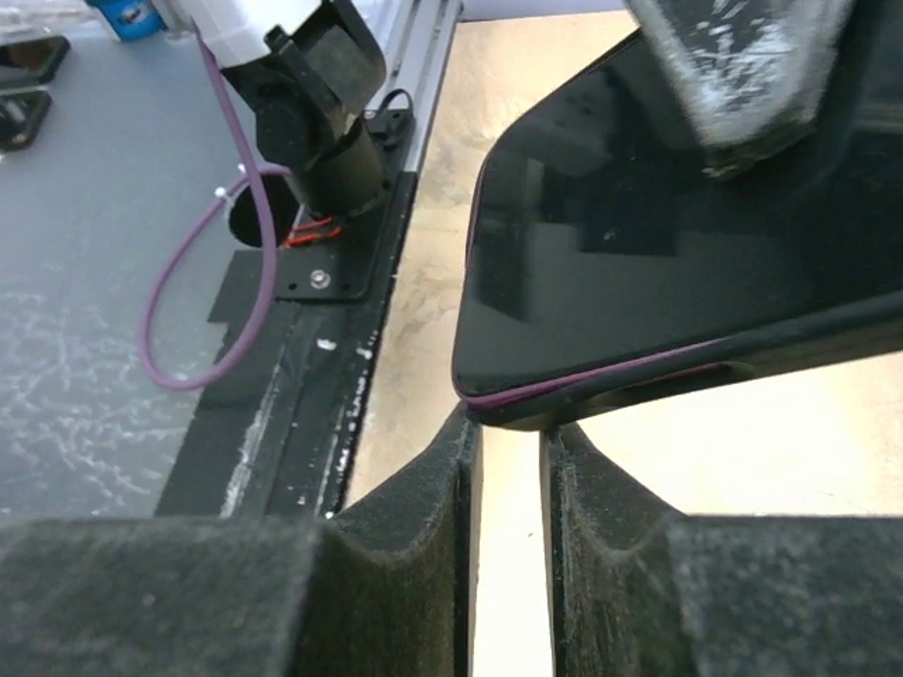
> Tell the distance of the fingers tips to the black phone case at (898, 318). Reply in plain English.
Right now, the black phone case at (898, 318) is 96 mm from the gripper tips.
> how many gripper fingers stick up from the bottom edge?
two
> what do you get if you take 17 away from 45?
28
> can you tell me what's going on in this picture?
a gripper's dark fingers are by the corner of a glossy black case-like object, with a grey surface, a purple cable and a black and white robot part off to the left.
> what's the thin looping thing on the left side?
a purple cable
